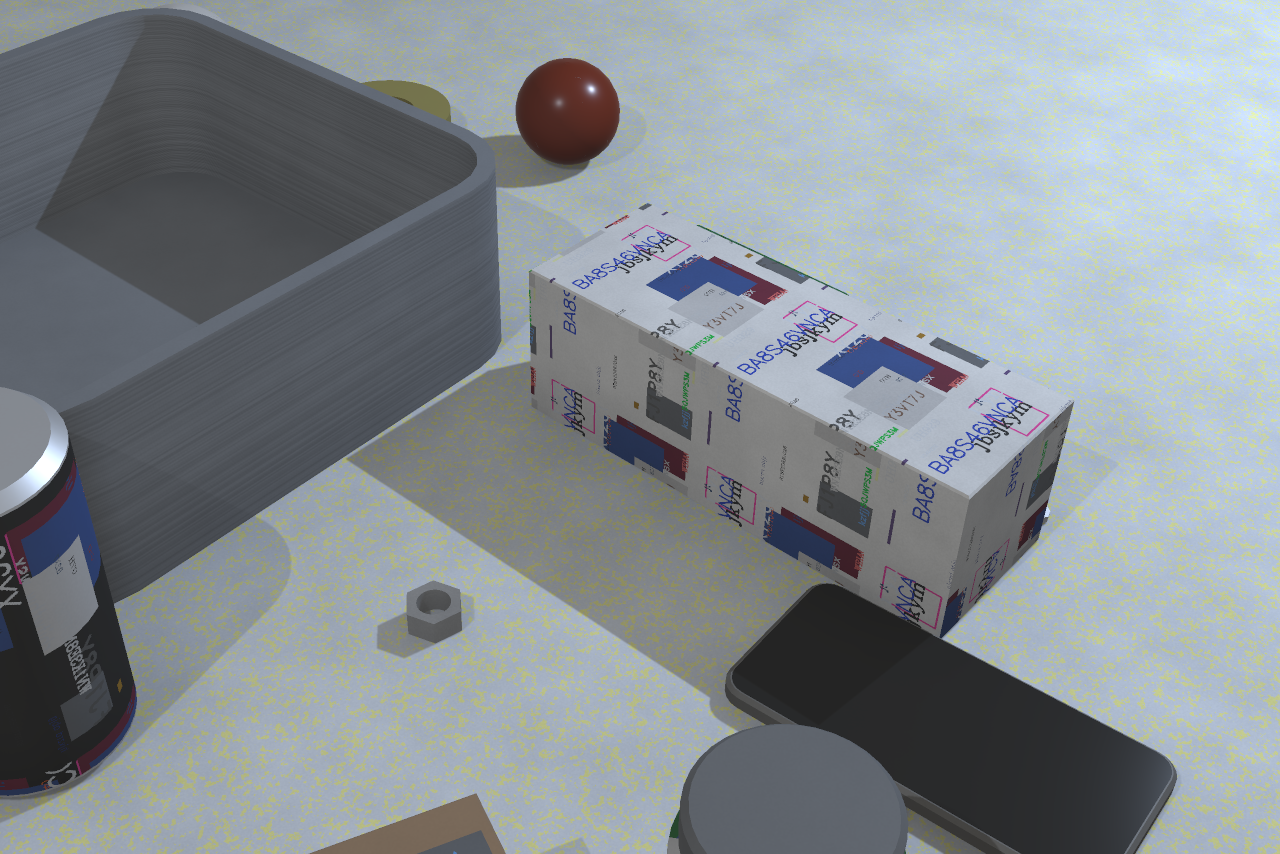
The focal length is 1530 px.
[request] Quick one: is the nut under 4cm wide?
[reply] Yes
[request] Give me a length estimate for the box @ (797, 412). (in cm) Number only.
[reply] 22.1
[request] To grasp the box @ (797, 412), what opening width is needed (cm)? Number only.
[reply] 10.0
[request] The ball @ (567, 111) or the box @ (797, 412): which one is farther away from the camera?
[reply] ball
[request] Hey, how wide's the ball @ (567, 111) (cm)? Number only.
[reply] 5.3
